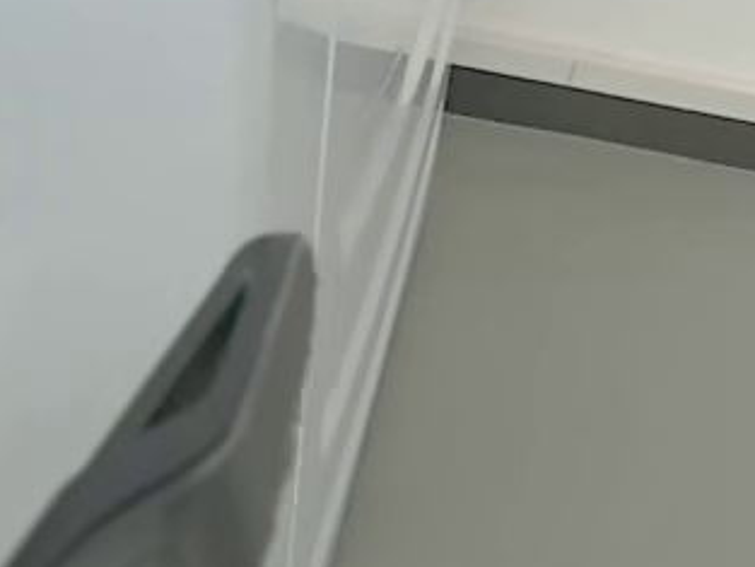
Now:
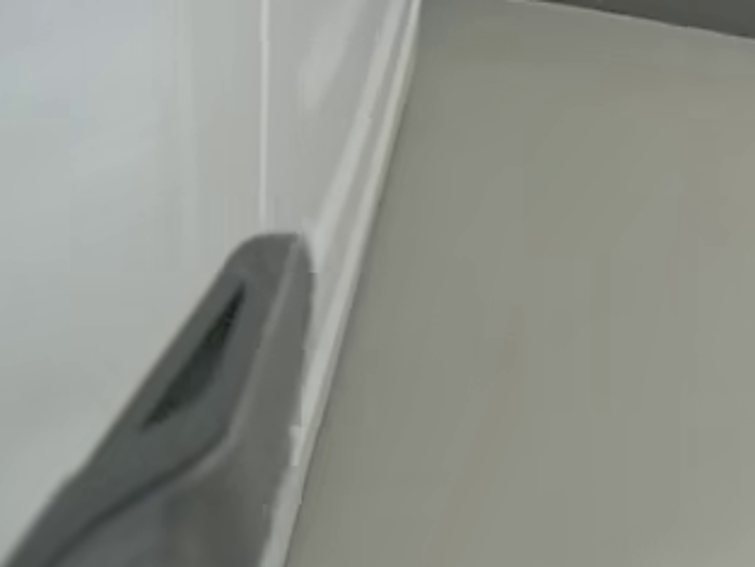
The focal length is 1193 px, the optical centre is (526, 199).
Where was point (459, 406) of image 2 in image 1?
[472, 530]
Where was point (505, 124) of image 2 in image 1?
[518, 252]
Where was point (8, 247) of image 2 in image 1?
[92, 401]
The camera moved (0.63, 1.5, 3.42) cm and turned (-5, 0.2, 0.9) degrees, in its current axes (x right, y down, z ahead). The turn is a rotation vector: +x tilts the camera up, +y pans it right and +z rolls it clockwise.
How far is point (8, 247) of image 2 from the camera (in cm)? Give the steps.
Same point in image 1: (92, 401)
Lens distortion: small
Corrected for the turn = (92, 401) rotated by (5, -0.2, -0.9) degrees = (95, 302)
Disparity in x = 95 - 8 = 87 px
Pixels from centre = 95 - 526 = -431 px
Depth = (focal length × move right - pixels from centre × move ahead) / disparity = (1193 × 0.63 - (-431) × 3.42) / 87 = (751.59 - (-1474.02)) / 87 = 2225.61 / 87 = 25.6 cm
